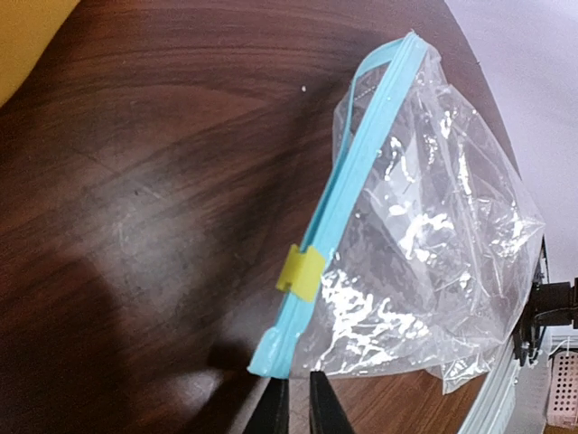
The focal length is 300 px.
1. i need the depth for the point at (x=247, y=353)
Approx. 10.2 centimeters.
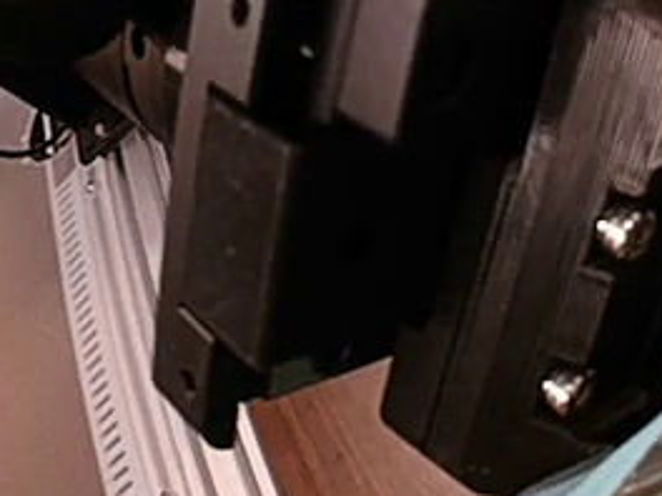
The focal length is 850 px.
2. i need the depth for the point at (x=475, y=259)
Approx. 9.5 centimeters.
